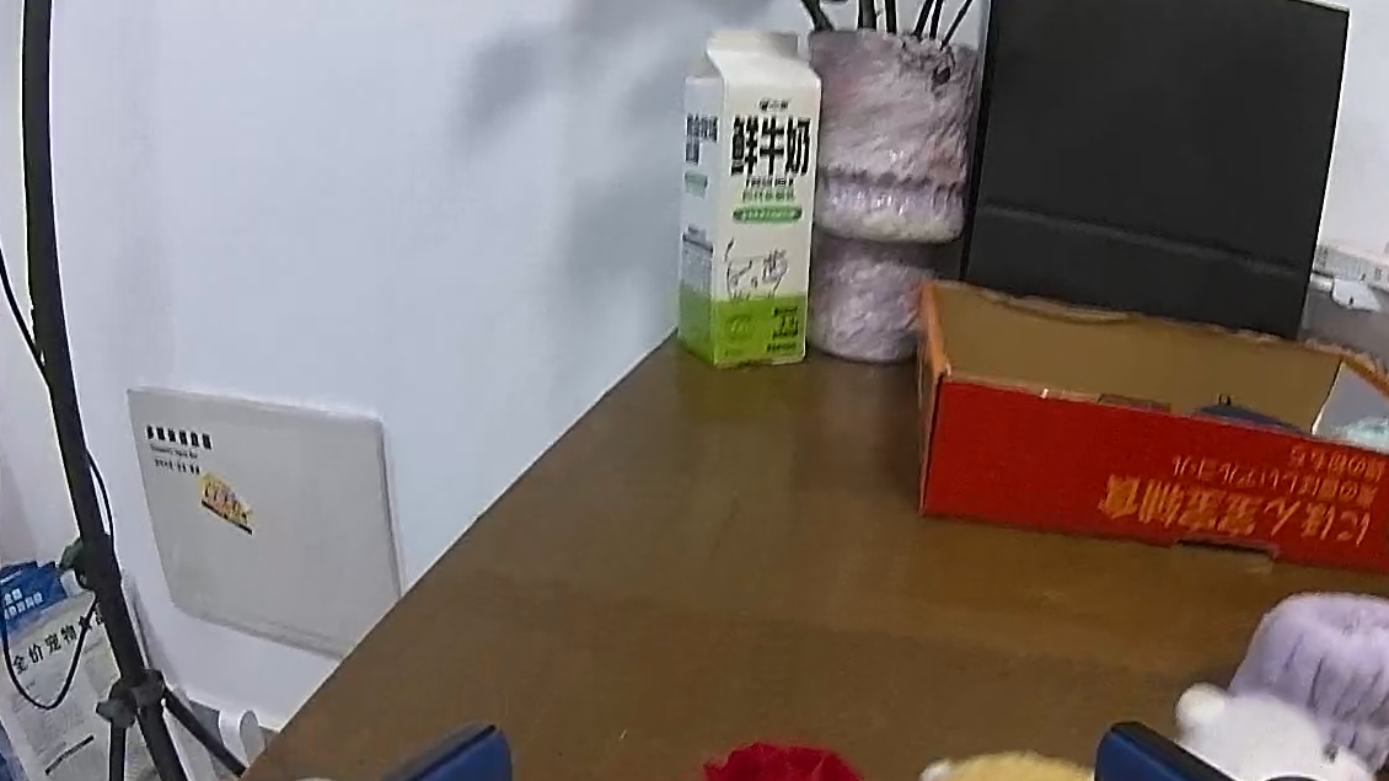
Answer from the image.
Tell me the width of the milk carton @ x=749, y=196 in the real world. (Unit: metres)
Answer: 0.091 metres.
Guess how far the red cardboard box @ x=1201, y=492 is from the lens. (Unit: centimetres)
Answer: 41.8 centimetres.
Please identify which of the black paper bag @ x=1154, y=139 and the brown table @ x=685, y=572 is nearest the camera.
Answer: The brown table.
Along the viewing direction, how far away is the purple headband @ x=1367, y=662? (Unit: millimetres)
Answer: 258 millimetres.
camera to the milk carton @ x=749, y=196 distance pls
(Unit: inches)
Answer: 23.0 inches.
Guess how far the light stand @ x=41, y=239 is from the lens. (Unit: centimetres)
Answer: 45.1 centimetres.
